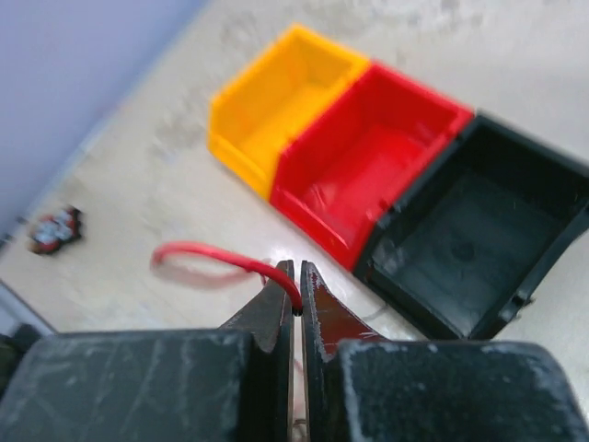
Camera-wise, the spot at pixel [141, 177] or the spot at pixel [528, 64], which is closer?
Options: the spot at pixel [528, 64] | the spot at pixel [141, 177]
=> the spot at pixel [528, 64]
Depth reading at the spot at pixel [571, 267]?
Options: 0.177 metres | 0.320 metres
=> 0.320 metres
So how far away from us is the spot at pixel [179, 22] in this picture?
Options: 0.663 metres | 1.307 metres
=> 0.663 metres
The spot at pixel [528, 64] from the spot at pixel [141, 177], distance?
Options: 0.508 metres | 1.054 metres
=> 0.508 metres
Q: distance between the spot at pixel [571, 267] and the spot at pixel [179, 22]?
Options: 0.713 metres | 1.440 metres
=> 0.713 metres
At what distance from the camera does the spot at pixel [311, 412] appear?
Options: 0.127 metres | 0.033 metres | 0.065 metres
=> 0.065 metres
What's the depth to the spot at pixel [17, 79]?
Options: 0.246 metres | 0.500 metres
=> 0.500 metres
